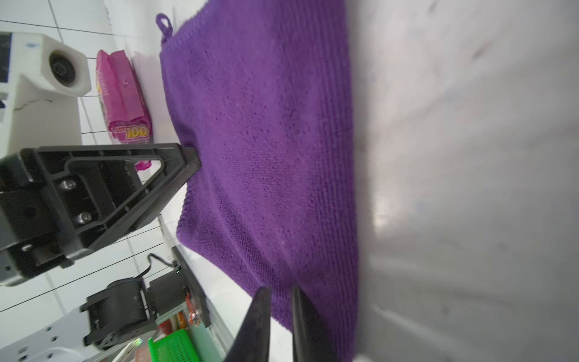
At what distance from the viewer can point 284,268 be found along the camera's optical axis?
9.8 centimetres

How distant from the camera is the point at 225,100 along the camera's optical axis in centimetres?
9.0

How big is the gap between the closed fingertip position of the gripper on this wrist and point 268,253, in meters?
0.021

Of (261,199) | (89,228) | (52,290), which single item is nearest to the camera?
(261,199)

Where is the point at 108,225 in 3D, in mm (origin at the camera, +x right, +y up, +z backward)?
(-116, -27, -134)

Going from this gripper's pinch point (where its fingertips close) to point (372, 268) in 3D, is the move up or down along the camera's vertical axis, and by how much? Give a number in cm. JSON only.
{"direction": "up", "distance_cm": 2.2}

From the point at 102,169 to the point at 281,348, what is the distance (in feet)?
0.560

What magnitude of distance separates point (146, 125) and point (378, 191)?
37.2cm

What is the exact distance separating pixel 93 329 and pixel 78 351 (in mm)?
40

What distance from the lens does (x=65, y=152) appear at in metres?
0.128

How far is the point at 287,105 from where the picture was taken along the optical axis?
66 millimetres

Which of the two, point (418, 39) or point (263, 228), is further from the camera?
point (263, 228)

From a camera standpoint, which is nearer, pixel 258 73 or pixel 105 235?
pixel 258 73

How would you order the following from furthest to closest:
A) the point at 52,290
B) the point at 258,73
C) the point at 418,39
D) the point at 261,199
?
the point at 52,290
the point at 261,199
the point at 258,73
the point at 418,39

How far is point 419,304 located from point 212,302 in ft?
1.005

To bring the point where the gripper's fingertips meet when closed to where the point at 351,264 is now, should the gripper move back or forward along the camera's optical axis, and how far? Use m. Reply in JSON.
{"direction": "back", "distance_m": 0.021}

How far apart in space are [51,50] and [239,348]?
207mm

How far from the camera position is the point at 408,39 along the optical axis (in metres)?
0.045

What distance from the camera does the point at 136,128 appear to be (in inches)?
12.52

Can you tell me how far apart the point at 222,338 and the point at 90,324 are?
19.4cm

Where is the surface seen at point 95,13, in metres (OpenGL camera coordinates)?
(-0.480, 0.398, -0.515)

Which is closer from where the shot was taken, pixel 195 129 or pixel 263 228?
pixel 263 228

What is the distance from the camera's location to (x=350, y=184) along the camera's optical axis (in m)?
0.066

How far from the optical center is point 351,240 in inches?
2.84

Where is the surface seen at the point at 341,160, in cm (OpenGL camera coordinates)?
(1.8, 0.6, -6.4)

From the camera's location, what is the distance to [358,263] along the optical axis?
0.074m

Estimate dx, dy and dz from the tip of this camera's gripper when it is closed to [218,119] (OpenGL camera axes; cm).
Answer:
(-3.3, 7.9, -0.5)
